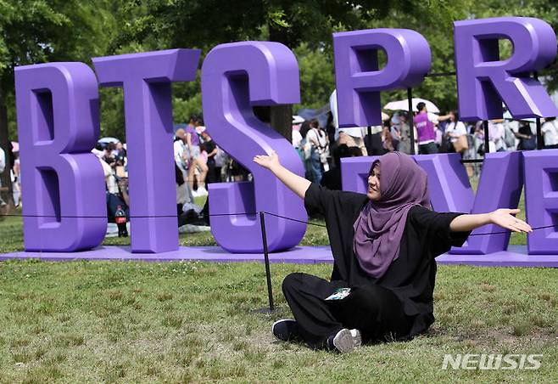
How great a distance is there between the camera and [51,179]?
1420 centimetres

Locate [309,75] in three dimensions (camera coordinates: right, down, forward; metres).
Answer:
(1.10, -4.27, 39.56)

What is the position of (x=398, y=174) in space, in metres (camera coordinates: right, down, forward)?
(0.79, -0.12, 7.18)

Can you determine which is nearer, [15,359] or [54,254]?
[15,359]

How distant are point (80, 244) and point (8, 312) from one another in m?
4.36

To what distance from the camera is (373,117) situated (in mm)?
12516

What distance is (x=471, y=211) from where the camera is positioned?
39.2 ft

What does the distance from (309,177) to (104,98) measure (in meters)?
18.6

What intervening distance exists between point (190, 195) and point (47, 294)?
6742 millimetres

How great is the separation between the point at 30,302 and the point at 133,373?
11.0 feet

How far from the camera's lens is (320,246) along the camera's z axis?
13.4 metres

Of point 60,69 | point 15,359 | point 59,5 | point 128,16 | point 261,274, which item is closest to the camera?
point 15,359

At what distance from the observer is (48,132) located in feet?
46.4

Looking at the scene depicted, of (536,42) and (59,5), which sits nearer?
(536,42)

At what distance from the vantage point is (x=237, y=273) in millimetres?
11289

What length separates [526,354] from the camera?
6.85m

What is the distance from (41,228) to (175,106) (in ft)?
77.4

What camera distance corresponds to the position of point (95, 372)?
22.8ft

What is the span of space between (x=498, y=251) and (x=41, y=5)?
12.2 meters

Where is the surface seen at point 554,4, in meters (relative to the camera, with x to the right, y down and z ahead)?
(6.61, -4.49, 25.95)

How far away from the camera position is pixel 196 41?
17.7m

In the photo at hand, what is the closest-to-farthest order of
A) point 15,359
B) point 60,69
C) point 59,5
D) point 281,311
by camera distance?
1. point 15,359
2. point 281,311
3. point 60,69
4. point 59,5

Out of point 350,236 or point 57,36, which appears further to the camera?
point 57,36
